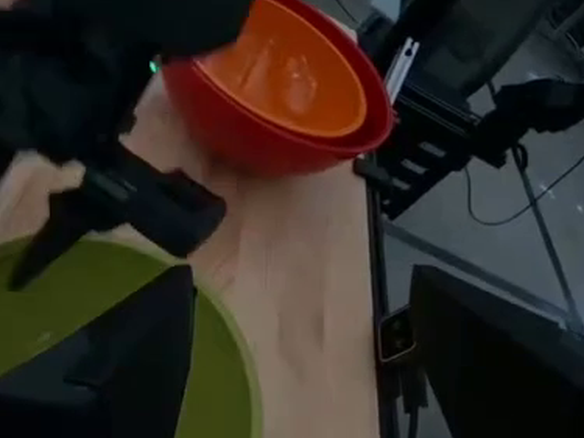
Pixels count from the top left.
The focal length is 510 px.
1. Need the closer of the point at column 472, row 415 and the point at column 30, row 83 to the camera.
The point at column 472, row 415.
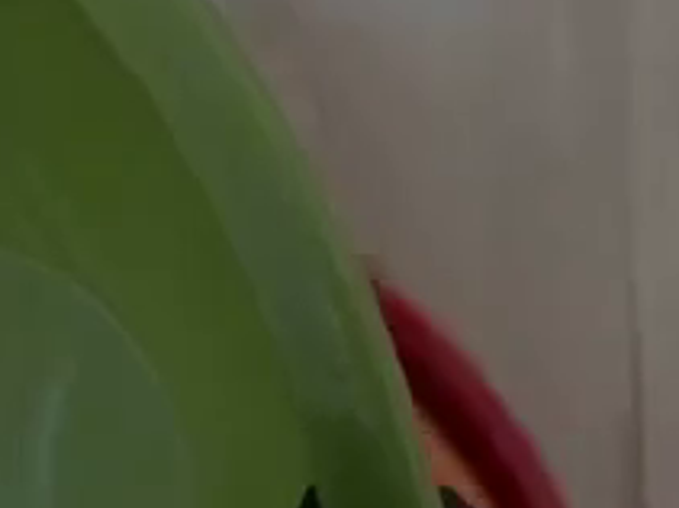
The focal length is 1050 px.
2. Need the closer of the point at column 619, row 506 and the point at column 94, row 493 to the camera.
The point at column 94, row 493.
